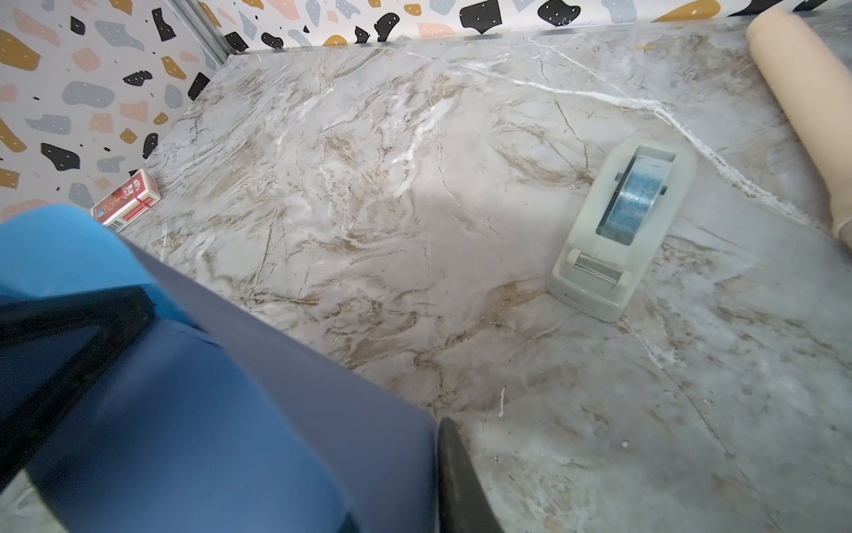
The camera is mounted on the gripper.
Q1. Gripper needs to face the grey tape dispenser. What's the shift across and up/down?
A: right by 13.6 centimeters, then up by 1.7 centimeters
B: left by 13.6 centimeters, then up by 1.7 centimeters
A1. A

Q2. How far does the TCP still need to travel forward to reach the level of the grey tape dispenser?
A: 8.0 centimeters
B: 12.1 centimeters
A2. B

